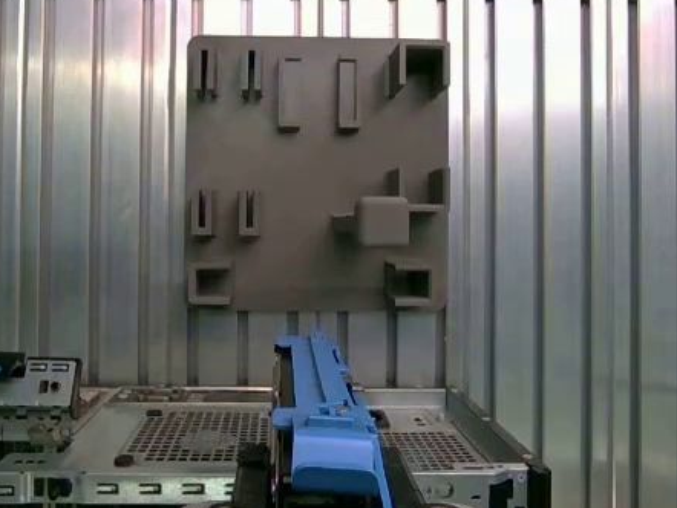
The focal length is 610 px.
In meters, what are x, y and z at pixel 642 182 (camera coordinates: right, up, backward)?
(0.249, 0.059, -0.516)

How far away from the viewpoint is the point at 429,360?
1.643ft

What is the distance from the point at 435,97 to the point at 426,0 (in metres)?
0.081

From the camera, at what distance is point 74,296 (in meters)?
0.467

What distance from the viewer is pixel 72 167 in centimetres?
46.2

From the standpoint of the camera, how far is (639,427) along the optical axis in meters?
0.524

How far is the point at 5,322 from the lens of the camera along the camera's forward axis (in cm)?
46.2

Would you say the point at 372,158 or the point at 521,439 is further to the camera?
the point at 521,439

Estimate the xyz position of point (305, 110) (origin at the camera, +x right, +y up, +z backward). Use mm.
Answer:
(-26, 112, -470)

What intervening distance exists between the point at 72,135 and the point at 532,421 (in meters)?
0.437

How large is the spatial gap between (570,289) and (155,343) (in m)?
0.338

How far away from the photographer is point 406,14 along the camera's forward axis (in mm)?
487

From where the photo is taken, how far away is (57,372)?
0.345 m

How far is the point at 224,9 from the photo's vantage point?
0.470 m

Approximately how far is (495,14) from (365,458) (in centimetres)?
45.8

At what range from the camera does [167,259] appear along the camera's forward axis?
47.4cm

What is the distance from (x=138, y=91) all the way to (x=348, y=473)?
41.8 centimetres

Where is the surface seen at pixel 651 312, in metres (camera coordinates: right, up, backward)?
(0.256, -0.048, -0.521)

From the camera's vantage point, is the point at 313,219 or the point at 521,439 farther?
the point at 521,439

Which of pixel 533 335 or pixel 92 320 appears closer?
pixel 92 320

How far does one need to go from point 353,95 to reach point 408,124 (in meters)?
0.050
